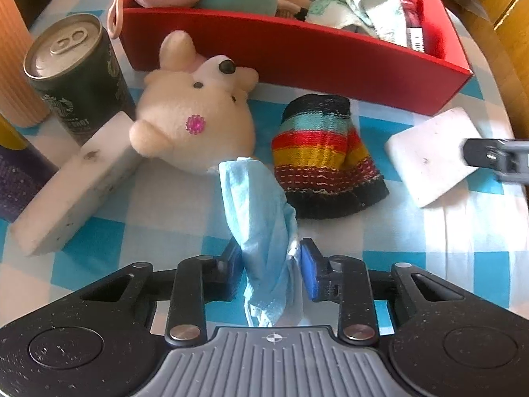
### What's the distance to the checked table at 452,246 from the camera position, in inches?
8.0 in

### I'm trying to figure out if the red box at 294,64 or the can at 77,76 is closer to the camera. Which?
The can

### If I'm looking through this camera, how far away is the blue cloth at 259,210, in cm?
13.4 cm

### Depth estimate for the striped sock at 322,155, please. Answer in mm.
185 mm

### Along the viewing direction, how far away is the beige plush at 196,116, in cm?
15.3 cm

